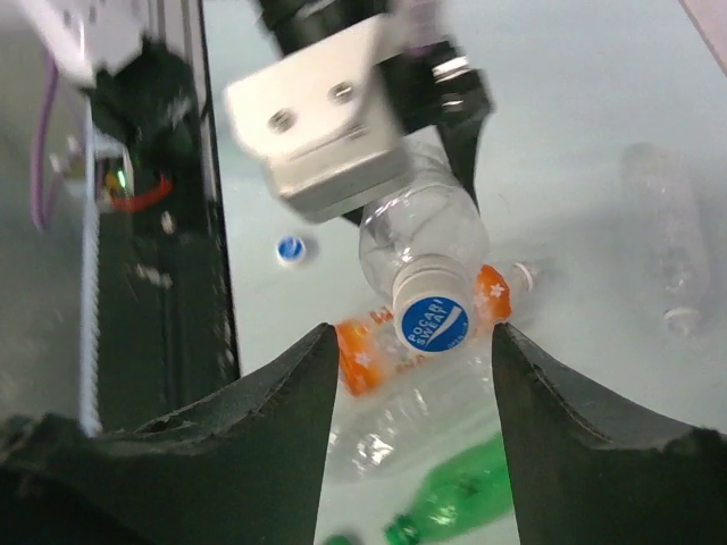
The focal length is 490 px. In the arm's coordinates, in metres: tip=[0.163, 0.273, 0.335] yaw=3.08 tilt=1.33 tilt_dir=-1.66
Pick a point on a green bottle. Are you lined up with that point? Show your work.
Green bottle: pixel (462, 499)
Where the gripper would land if lowered straight down: (386, 443)
Gap right in the image ≈ 0.063 m
Gap up in the image ≈ -0.042 m
Image right, in the arm's axes = (cos(yaw), sin(yaw)) = (cos(3.08), sin(3.08)) = (-0.998, 0.062)
Image up, in the arm's axes = (-sin(yaw), cos(yaw)) = (-0.062, -0.998)
Move = gap right * image right + gap up * image up = 0.063 * (-0.998, 0.062) + (-0.042) * (-0.062, -0.998) = (-0.060, 0.046) m
Target = tip + move = (0.163, 0.273) + (-0.060, 0.046) = (0.103, 0.319) m
Distance to move = sqrt((-0.060)^2 + 0.046^2) = 0.076 m
Lined up (within 0.02 m)? 0.076 >= 0.02, so no
